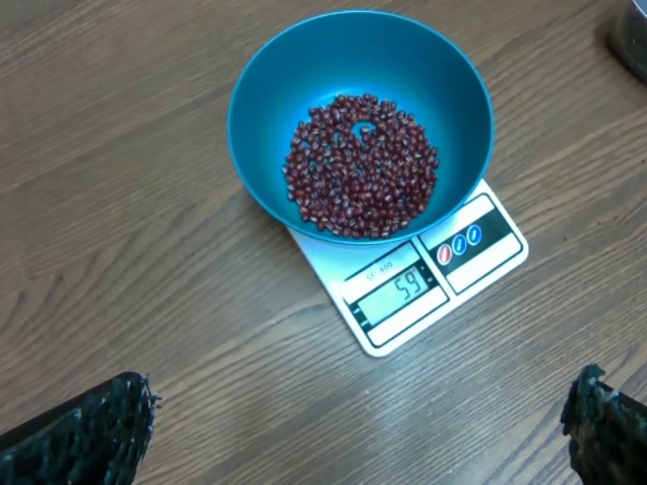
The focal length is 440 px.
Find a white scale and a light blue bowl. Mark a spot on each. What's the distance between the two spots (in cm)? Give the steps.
White scale: at (396, 283), depth ~ 33.1 cm
Light blue bowl: at (355, 51), depth ~ 32.4 cm
Difference in the image plane ~ 17.5 cm
Depth difference = 33.1 - 32.4 = 0.7 cm
Straight-line distance = sqrt(difference in the image plane**2 + depth difference**2) = sqrt(17.5**2 + 0.7**2) = 17.5 cm
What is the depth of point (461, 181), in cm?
30.0
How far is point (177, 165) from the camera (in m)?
0.38
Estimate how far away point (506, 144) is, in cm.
38.6
